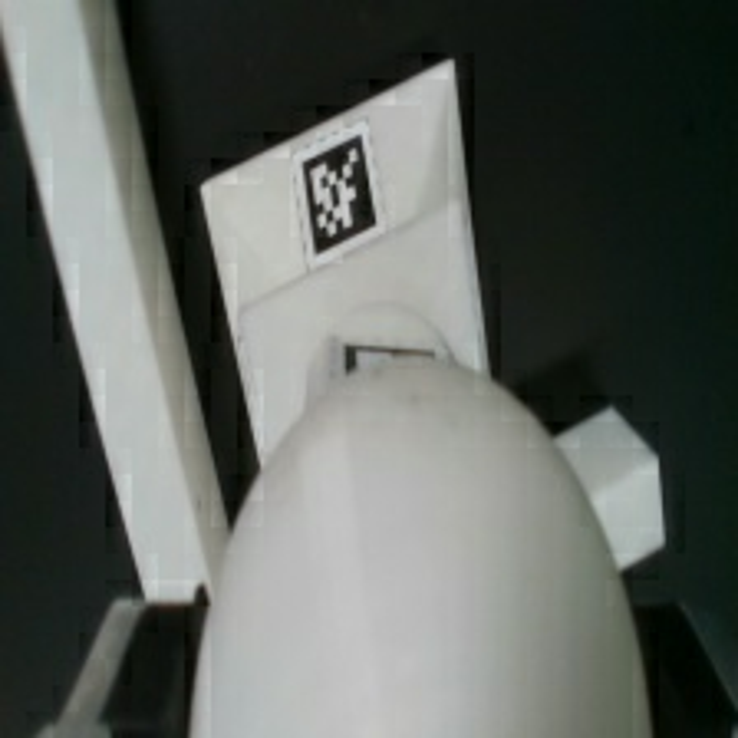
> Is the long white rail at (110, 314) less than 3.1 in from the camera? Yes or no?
No.
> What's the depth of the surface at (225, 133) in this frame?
17.9 cm.
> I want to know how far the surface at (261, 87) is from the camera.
17.8 cm.
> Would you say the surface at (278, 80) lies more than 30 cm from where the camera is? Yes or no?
No.
